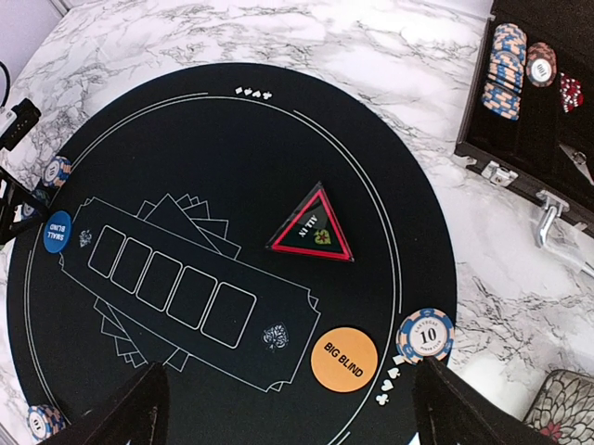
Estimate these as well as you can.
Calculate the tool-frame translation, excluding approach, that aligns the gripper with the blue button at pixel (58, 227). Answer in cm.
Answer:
The sideways and vertical offset from the gripper's axis to the blue button at pixel (58, 227) is 25.6 cm to the left and 4.8 cm down.
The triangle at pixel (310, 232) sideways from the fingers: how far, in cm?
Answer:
Close to 1.6 cm to the right.
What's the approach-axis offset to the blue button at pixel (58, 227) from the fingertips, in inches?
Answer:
That'd be 7.9 in.
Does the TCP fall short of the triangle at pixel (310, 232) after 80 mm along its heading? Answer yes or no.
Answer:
yes
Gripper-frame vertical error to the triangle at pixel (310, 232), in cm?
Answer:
In the gripper's own frame, the vertical correction needed to align with the triangle at pixel (310, 232) is 2.9 cm down.
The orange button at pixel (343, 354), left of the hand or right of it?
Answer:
Going by the photo, right.
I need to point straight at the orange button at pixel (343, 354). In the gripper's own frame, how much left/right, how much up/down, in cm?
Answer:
Move the gripper 3.9 cm to the right and 9.7 cm down.
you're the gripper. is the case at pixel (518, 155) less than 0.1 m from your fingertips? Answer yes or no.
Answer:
no
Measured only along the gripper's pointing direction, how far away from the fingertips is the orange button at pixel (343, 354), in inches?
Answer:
About 3.6 in.
